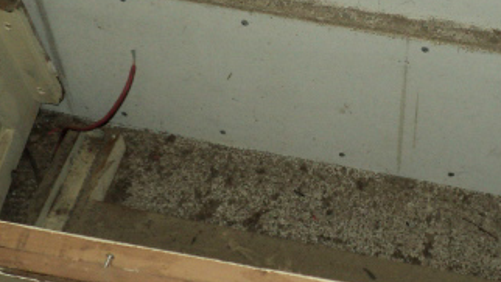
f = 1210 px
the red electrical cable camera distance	6.8 feet
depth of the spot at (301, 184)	6.9 feet
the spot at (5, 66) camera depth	6.5 feet
